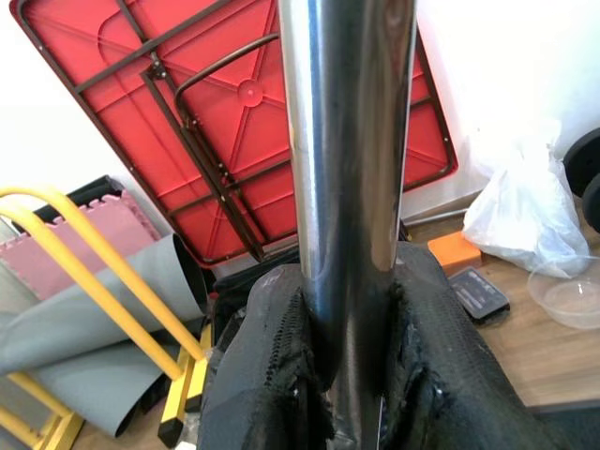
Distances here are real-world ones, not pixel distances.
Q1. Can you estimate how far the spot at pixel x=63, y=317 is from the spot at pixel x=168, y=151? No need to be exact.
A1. 55 cm

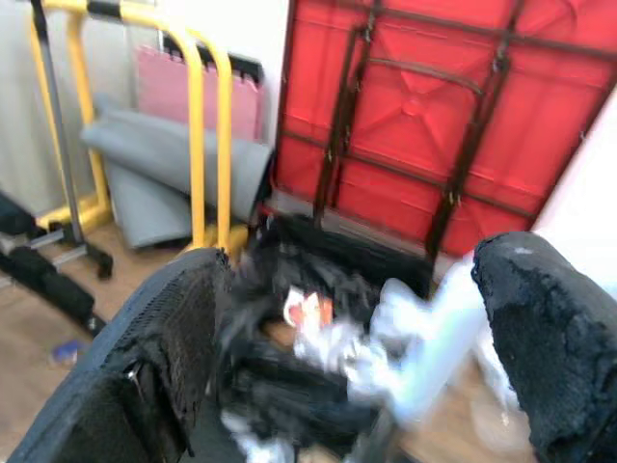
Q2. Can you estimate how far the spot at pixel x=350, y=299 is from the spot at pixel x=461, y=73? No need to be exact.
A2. 67 cm

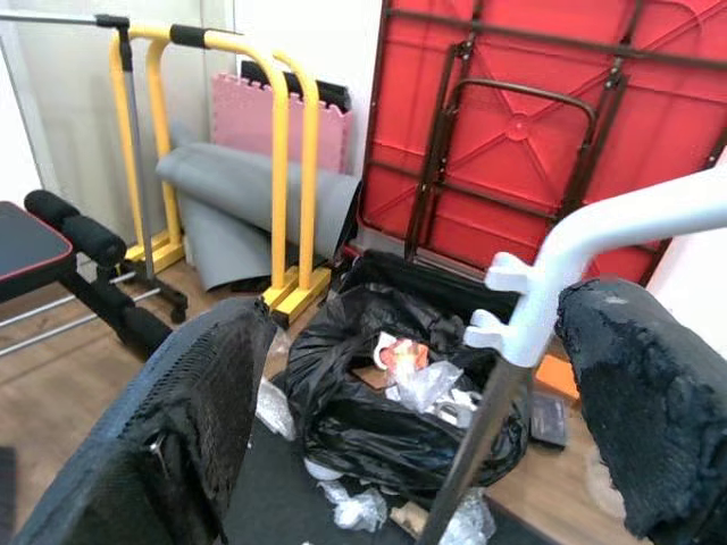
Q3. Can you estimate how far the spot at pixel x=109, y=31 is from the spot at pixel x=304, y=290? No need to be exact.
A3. 95 cm

